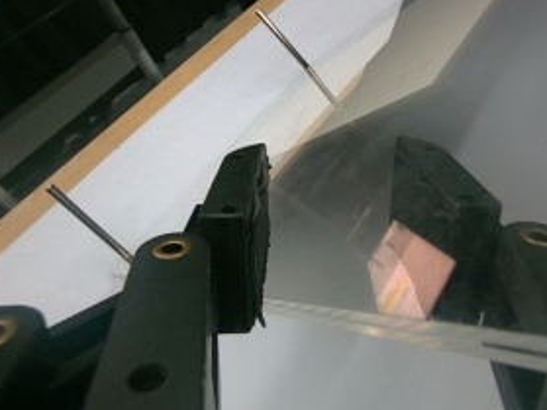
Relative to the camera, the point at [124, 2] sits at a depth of 1950 mm.
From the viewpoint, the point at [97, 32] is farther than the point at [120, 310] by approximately 1637 mm.
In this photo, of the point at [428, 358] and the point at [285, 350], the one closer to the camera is the point at [428, 358].
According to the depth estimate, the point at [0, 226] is 444 mm from the camera.
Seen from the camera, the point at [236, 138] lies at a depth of 358 mm.
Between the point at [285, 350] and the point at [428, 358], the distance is 67 mm.
